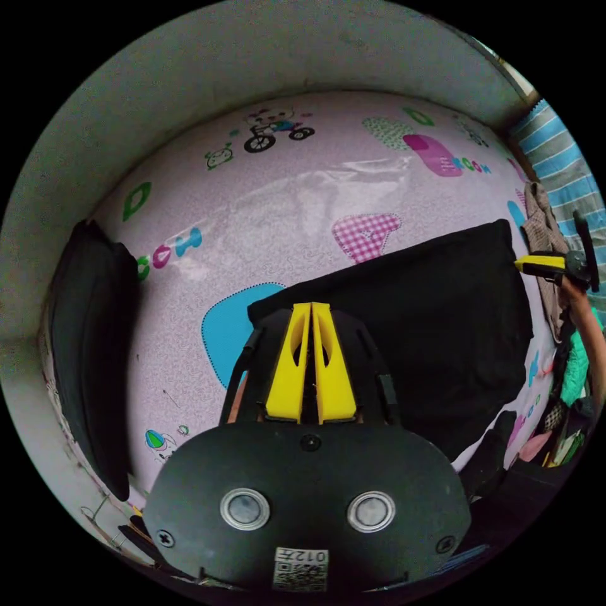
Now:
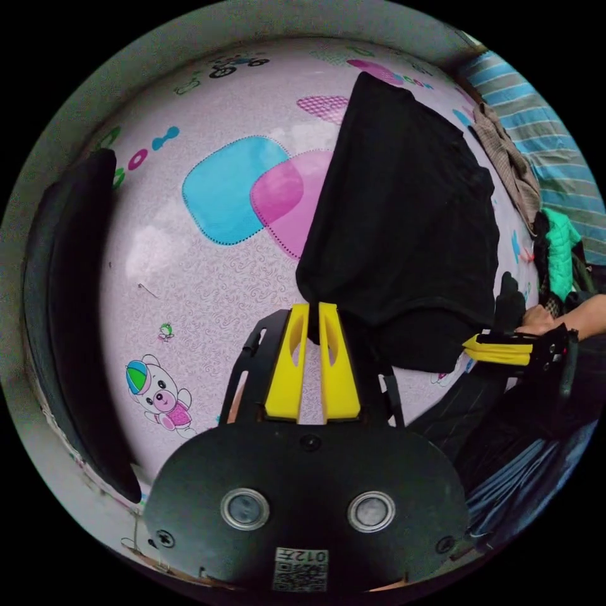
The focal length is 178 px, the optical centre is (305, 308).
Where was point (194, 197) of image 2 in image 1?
[212, 341]
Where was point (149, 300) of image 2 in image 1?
[172, 405]
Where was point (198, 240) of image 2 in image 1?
[215, 383]
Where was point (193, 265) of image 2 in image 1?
[210, 399]
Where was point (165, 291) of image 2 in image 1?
[186, 406]
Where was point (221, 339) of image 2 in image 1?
hidden
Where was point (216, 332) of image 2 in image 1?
hidden
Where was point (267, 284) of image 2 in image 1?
hidden
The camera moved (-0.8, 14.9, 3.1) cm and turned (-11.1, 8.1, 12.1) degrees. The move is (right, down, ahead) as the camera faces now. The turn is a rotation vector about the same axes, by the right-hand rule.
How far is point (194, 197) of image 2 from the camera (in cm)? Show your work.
Match in image 1: (212, 341)
Lens distortion: too large to triangulate
Depth by eye ≈ 15.0 cm
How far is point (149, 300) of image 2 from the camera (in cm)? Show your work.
Match in image 1: (172, 405)
Lens distortion: too large to triangulate
Depth by eye ≈ 15.7 cm
